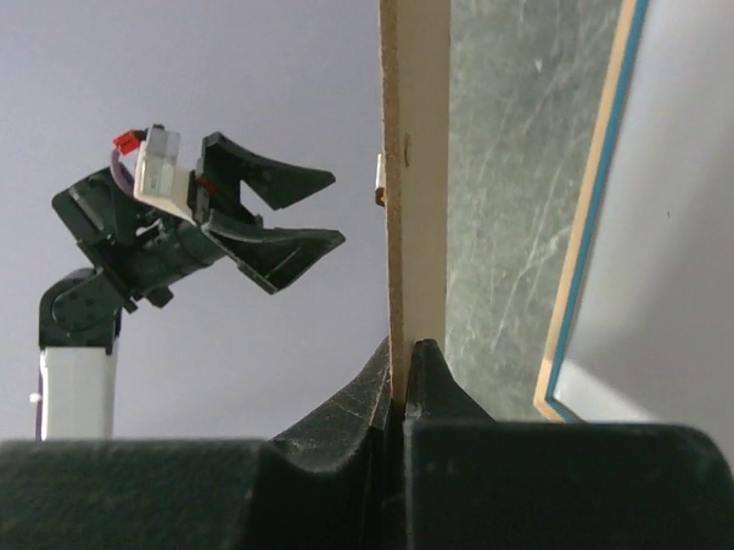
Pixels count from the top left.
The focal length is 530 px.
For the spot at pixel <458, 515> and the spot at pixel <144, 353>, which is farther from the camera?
The spot at pixel <144, 353> is more distant.
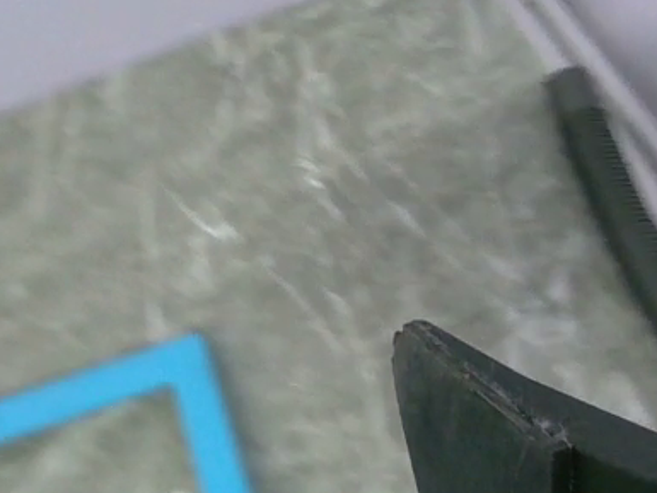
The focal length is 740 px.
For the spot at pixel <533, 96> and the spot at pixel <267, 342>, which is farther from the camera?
The spot at pixel <533, 96> is more distant.
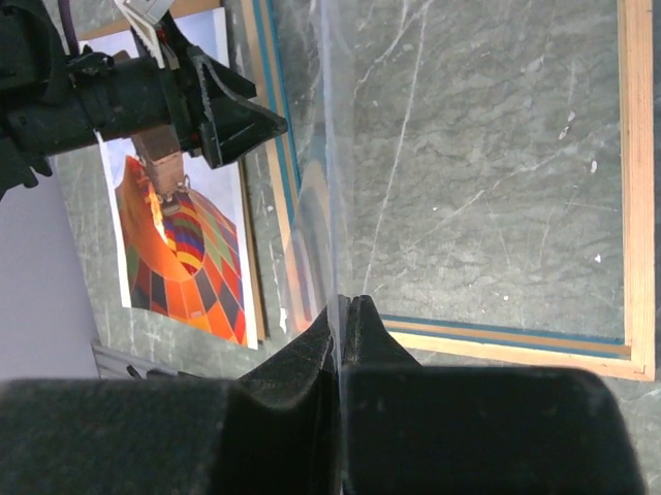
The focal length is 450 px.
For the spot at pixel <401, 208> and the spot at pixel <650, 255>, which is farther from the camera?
The spot at pixel <401, 208> is more distant.
